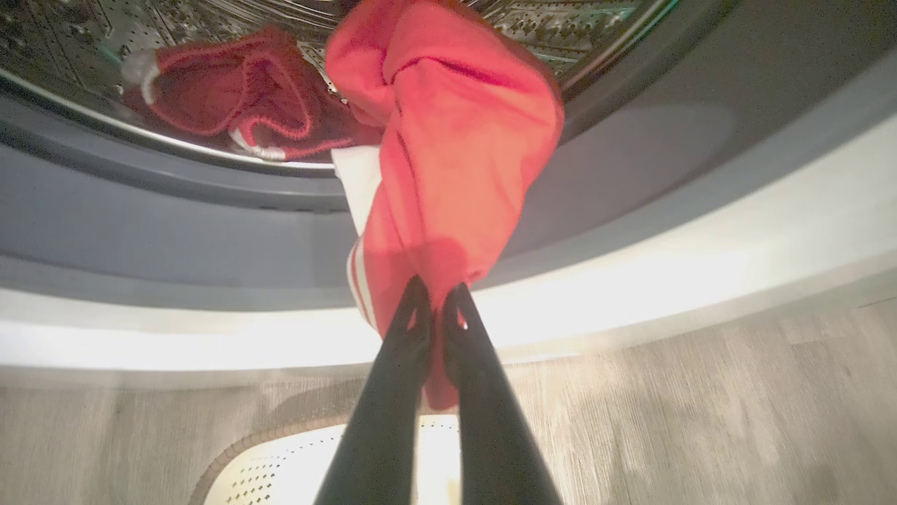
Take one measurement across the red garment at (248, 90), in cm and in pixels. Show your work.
True size ≈ 6.0 cm
Edge pixels: (238, 41), (262, 157)
Apparent size = √((262 − 238)² + (157 − 41)²) = 118 px
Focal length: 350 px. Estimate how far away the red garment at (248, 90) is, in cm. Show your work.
Distance from the camera = focal length × true size / apparent size = 350 × 6.0 / 118 = 17.8 cm
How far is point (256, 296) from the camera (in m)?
0.176
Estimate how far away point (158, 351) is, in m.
0.222
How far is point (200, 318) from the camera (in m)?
0.205
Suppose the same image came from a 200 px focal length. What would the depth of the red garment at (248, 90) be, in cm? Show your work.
Distance from the camera = focal length × true size / apparent size = 200 × 6.0 / 118 = 10.2 cm
